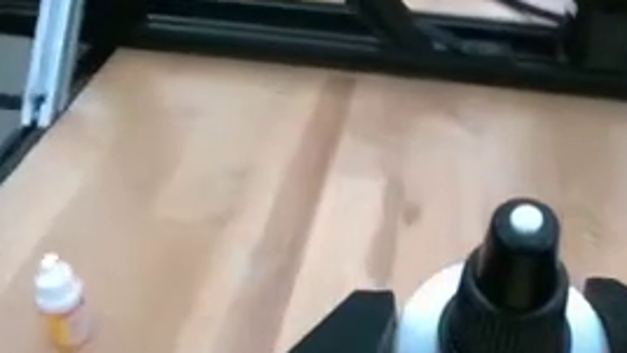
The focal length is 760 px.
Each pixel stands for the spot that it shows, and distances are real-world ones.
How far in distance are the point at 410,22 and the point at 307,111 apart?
0.325 ft

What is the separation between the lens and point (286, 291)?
1.281ft

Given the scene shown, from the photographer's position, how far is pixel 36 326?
378 millimetres

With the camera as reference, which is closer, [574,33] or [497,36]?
[574,33]

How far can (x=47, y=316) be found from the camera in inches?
13.92

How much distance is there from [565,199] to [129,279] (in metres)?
0.249

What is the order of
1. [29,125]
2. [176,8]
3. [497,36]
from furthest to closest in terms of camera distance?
1. [176,8]
2. [497,36]
3. [29,125]

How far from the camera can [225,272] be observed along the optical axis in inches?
15.84

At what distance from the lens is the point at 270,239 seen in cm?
42.1

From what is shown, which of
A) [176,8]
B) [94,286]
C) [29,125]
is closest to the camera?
[94,286]

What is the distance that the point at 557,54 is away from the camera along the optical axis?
1.771 feet

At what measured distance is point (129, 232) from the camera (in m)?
0.427

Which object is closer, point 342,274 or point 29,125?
point 342,274

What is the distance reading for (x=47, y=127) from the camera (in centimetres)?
50.7

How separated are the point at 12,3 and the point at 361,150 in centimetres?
31.0

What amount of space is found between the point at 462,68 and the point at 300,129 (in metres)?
0.130

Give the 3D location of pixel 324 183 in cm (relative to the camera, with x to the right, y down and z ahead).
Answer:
(0.8, 0.4, 45.9)

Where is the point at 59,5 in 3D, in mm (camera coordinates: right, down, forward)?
(-163, -111, 521)

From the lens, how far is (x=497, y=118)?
0.512 m

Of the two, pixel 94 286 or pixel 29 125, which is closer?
pixel 94 286

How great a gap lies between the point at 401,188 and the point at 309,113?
97 mm

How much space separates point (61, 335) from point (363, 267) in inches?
5.80

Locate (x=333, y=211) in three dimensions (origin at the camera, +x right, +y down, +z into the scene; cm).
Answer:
(1.3, 2.0, 43.7)
